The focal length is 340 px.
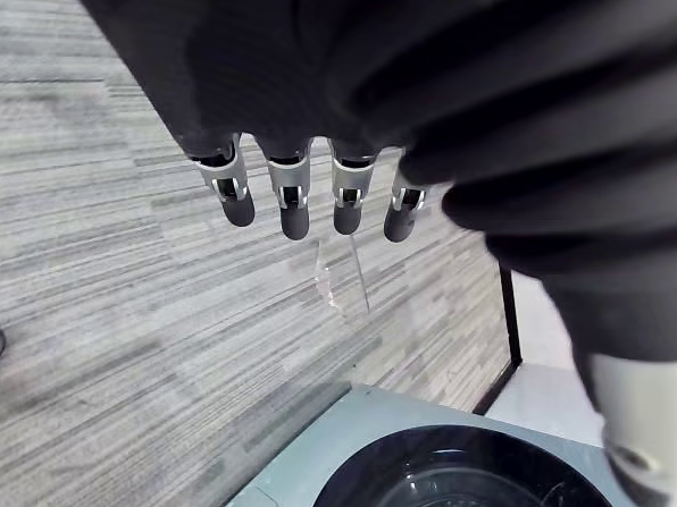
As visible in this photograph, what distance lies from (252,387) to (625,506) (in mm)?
653

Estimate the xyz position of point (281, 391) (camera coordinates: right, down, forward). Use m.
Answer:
(-0.131, 0.318, 0.780)

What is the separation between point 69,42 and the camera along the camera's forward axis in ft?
1.787

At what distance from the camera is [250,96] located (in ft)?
0.239

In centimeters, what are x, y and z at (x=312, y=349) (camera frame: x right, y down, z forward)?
(-6.3, 24.1, 84.6)

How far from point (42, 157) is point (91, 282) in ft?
0.633

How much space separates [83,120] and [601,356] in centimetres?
69.7

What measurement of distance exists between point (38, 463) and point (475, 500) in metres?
0.676

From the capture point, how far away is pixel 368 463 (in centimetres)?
61.2

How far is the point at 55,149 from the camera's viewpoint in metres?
0.532

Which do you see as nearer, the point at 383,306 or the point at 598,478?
the point at 598,478

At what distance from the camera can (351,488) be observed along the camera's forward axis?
58.0 centimetres

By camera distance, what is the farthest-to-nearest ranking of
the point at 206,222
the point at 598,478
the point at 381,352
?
the point at 381,352 → the point at 206,222 → the point at 598,478

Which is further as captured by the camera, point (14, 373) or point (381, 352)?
point (381, 352)

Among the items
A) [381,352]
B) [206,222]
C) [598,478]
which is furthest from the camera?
[381,352]

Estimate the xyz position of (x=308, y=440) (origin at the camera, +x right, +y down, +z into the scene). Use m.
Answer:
(-0.066, 0.415, 0.747)

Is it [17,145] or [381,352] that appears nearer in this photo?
[17,145]

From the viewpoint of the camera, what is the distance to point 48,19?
527 millimetres

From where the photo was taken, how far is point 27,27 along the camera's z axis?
0.511 m

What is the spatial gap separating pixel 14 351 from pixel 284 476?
497mm

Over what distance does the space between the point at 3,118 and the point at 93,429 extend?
47.1cm

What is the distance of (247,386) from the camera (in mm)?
725

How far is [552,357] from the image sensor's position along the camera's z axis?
1.581 metres
